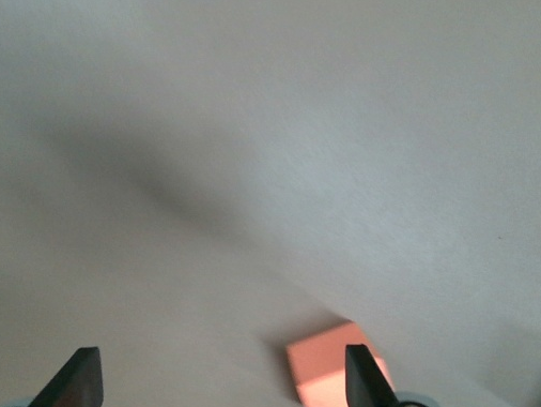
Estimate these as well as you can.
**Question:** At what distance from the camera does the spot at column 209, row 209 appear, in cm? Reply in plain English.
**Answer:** The depth of the spot at column 209, row 209 is 32.0 centimetres.

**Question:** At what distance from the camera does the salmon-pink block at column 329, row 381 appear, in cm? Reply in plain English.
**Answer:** The depth of the salmon-pink block at column 329, row 381 is 27.8 centimetres.

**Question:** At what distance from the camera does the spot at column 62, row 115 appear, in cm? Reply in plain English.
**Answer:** The depth of the spot at column 62, row 115 is 30.3 centimetres.

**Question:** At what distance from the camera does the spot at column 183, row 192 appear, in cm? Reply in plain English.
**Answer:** The depth of the spot at column 183, row 192 is 31.7 centimetres.

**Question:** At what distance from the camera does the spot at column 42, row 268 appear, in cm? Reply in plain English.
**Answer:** The depth of the spot at column 42, row 268 is 31.5 centimetres.

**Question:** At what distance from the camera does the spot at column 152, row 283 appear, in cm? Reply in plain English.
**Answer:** The depth of the spot at column 152, row 283 is 32.4 centimetres.

